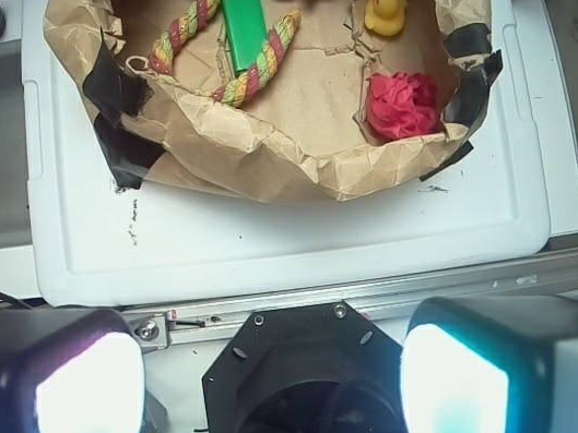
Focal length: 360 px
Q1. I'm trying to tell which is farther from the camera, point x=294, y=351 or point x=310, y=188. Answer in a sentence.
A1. Of point x=294, y=351 and point x=310, y=188, the one with the larger depth is point x=294, y=351.

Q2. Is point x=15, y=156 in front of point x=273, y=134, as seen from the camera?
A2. no

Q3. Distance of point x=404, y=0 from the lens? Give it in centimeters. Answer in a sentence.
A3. Relative to the camera, point x=404, y=0 sits at a depth of 26.8 cm.

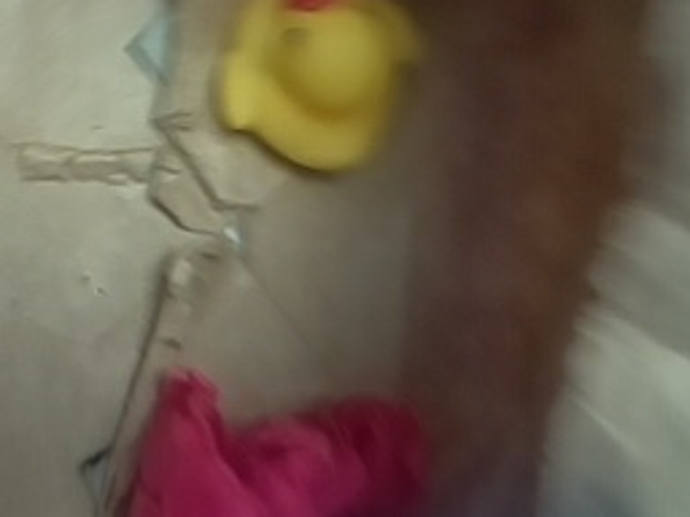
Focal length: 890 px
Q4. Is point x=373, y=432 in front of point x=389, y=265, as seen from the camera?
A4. yes

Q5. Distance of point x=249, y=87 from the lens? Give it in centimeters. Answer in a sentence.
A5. Relative to the camera, point x=249, y=87 sits at a depth of 15.3 cm.

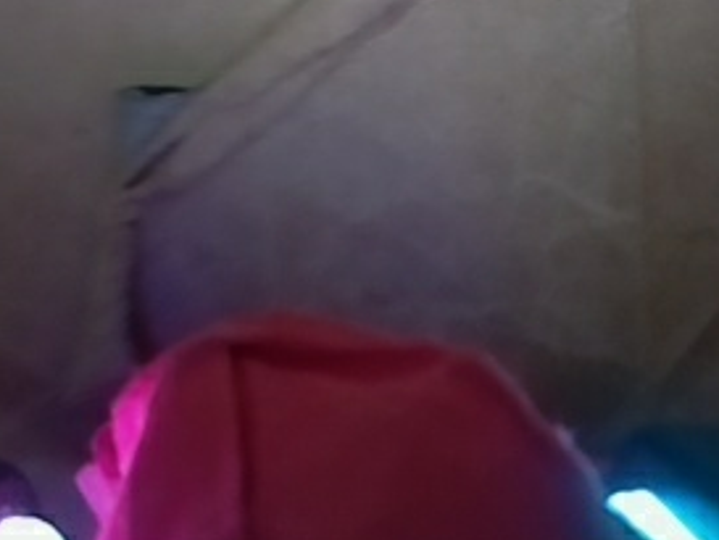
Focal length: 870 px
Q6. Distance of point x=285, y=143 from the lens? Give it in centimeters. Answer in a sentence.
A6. Relative to the camera, point x=285, y=143 sits at a depth of 8.0 cm.

